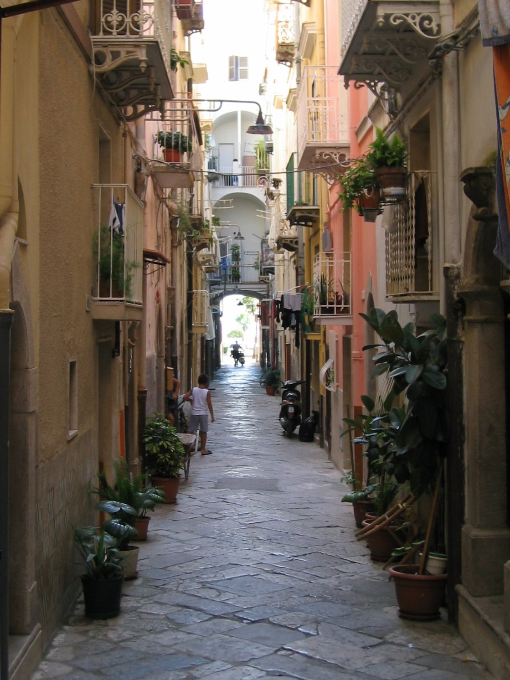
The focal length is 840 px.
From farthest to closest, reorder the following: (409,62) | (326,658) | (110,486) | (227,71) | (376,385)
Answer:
(227,71), (376,385), (110,486), (409,62), (326,658)

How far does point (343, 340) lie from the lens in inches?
596

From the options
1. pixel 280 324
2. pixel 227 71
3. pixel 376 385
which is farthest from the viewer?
pixel 227 71

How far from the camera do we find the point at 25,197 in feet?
18.8

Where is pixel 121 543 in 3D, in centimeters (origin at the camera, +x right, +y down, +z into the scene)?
(-131, 200, 828)

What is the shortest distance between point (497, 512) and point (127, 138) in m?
7.02

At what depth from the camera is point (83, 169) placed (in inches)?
320

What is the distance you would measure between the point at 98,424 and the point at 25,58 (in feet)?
15.7

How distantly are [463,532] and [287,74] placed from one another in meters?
25.5

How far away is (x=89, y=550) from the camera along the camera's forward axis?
725cm

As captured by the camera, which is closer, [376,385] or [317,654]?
[317,654]

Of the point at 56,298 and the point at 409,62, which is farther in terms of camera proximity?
the point at 409,62

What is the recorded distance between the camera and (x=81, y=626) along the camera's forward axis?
23.2ft

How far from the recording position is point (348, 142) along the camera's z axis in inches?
569

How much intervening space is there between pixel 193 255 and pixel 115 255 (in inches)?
774

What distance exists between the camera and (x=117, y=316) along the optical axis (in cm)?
855

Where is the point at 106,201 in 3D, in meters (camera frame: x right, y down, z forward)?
(-1.61, -1.50, 9.11)

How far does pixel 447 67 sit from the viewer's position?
7211mm

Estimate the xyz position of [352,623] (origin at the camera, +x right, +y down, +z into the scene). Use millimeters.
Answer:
(834, 2415, 7160)

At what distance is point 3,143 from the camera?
509 centimetres

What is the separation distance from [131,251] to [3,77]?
4.23 m

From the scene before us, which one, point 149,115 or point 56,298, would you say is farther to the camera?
point 149,115

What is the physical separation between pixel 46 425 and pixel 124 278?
2.54 m
